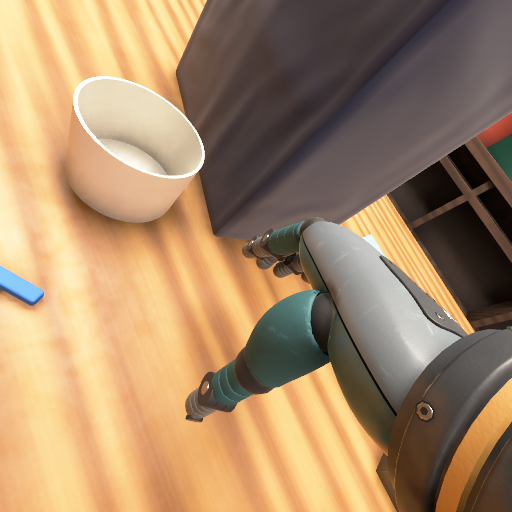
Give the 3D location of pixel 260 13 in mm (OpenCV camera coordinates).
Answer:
(5, -255, 280)

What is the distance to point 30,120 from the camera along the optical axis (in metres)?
0.257

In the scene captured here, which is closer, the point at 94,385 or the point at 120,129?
the point at 94,385

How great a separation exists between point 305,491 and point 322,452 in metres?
0.042

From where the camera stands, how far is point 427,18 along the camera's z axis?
0.161 metres

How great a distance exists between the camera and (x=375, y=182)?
0.318m

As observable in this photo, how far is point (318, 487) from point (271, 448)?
68 mm

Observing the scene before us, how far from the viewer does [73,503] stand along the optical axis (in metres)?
0.163

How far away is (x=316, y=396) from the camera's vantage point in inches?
12.57

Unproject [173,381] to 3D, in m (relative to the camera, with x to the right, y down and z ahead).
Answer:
(-0.071, 0.108, 0.229)

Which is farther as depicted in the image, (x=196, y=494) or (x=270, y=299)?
(x=270, y=299)

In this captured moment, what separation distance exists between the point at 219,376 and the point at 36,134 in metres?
0.286

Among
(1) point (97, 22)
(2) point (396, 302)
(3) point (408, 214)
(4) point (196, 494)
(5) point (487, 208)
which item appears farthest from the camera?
(3) point (408, 214)

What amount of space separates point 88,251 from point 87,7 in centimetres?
40.1

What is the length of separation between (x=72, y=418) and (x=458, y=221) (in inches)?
63.16

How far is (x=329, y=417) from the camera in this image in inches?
12.47

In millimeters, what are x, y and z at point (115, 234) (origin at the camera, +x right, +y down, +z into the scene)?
(-135, -21, 257)

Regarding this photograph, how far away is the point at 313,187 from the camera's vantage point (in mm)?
292

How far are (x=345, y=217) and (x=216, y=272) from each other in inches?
8.00

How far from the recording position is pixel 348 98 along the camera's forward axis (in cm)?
19.9

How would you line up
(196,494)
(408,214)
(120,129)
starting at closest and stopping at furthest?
(196,494) → (120,129) → (408,214)

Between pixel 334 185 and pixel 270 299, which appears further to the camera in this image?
pixel 270 299

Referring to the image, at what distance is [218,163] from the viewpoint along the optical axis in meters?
0.333
